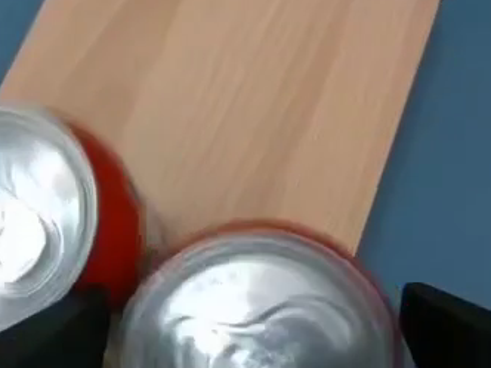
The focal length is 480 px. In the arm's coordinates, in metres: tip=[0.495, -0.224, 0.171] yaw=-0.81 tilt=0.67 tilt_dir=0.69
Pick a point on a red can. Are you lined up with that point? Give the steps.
Red can: at (253, 358)
Spot straight below the gripper: (254, 305)
Gap right in the picture ≈ -0.002 m
Gap up in the picture ≈ -0.012 m
Picture right, in the arm's axes = (cos(yaw), sin(yaw)) = (cos(-0.81), sin(-0.81)) = (0.689, -0.724)
Picture up, in the arm's axes = (-sin(yaw), cos(yaw)) = (0.724, 0.689)
Move = gap right × picture right + gap up × picture up = -0.002 × (0.689, -0.724) + (-0.012) × (0.724, 0.689) = (-0.010, -0.007) m
New position = tip + move = (0.495, -0.224) + (-0.010, -0.007) = (0.485, -0.231) m
Length of the move = √((-0.010)² + (-0.007)²) = 0.012 m
Lined up (within 0.02 m)? 0.012 < 0.02, so yes
